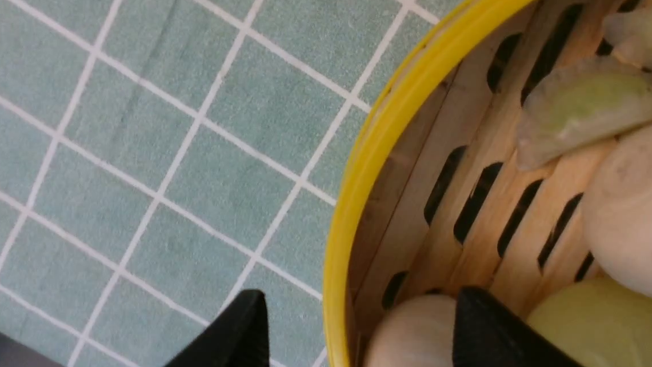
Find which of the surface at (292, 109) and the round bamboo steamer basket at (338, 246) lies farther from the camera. The surface at (292, 109), I'd say.
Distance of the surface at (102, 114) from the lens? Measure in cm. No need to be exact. 23 centimeters or so.
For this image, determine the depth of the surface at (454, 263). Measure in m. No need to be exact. The surface at (454, 263) sits about 0.20 meters away.
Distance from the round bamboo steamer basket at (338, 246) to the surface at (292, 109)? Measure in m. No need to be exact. Somewhere around 0.07 meters.
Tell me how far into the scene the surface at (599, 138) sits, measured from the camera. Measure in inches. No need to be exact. I'd say 7 inches.
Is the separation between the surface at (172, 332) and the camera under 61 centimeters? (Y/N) Y
